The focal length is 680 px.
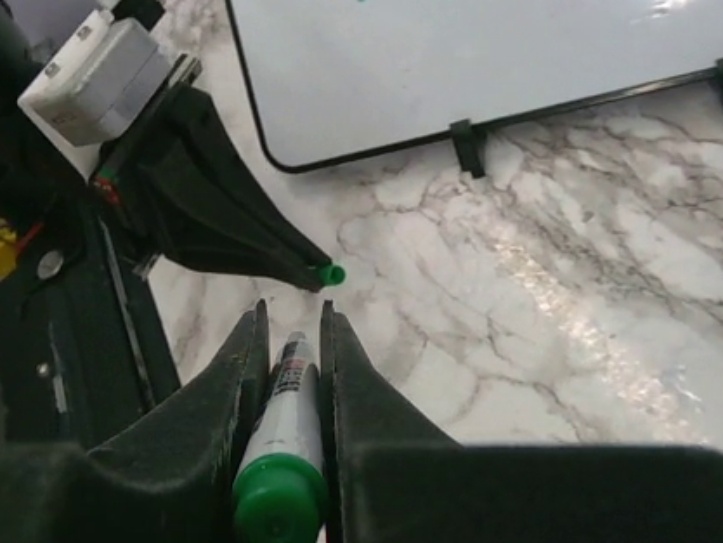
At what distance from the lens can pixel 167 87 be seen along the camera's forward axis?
30.1 cm

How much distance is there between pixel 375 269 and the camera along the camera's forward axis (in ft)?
1.44

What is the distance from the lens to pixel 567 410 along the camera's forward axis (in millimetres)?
349

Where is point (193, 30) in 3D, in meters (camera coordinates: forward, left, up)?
(0.666, 0.169, 0.243)

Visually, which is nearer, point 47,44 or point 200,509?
point 200,509

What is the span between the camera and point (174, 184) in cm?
29.4

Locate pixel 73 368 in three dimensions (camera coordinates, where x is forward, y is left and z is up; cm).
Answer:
(52.3, 22.5, -7.6)

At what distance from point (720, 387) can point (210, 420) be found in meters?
0.30

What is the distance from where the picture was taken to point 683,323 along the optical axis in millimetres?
342

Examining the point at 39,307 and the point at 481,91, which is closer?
the point at 481,91

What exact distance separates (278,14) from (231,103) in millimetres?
148

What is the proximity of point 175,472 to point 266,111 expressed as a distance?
42.6cm

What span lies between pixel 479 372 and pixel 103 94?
0.795 feet

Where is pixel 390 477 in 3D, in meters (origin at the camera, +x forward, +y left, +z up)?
(0.041, -0.002, -0.012)

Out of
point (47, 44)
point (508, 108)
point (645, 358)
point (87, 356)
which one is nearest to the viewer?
point (645, 358)

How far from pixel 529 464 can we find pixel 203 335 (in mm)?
463

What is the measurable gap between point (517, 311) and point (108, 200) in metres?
0.22

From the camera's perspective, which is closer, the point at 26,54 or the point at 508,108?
the point at 26,54

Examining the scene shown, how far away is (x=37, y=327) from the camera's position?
0.56m

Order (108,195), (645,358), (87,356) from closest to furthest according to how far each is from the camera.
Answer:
(108,195)
(645,358)
(87,356)

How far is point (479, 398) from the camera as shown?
1.218 feet

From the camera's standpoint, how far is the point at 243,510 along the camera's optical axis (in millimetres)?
79

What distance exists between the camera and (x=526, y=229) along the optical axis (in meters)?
0.40
